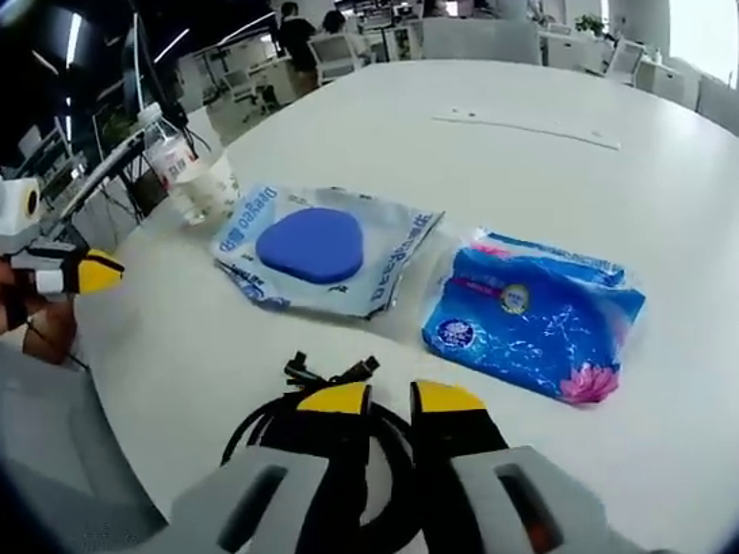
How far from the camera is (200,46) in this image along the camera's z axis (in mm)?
3162

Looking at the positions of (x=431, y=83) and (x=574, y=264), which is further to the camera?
(x=431, y=83)

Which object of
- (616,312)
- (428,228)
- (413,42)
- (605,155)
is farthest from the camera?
(413,42)

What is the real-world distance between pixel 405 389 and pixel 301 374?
0.061 meters

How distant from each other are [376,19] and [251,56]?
8.692ft

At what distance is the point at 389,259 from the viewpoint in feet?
0.662

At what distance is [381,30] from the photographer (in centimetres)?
250.0

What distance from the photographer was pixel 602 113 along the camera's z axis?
33.2 cm

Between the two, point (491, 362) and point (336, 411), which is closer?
point (336, 411)

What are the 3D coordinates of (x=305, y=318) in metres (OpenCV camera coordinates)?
(-0.046, 0.031, 0.203)

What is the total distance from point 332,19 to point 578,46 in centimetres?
230.6

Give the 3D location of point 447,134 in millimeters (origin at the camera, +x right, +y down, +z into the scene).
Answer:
(104, -189, 340)

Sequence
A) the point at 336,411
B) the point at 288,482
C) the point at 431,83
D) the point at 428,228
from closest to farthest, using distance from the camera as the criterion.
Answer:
the point at 288,482 < the point at 336,411 < the point at 428,228 < the point at 431,83

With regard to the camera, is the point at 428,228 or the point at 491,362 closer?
the point at 491,362

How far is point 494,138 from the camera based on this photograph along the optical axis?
12.27 inches

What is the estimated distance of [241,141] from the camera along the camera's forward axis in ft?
1.759

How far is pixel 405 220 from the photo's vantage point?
227 millimetres

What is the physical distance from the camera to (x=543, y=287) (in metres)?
0.150

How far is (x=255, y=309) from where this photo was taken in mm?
219

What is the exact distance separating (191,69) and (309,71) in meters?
2.829

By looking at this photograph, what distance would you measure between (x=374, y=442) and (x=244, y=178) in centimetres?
40.1

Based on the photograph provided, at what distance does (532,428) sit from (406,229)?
0.167 meters

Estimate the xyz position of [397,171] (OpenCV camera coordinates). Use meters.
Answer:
(0.030, -0.117, 0.302)
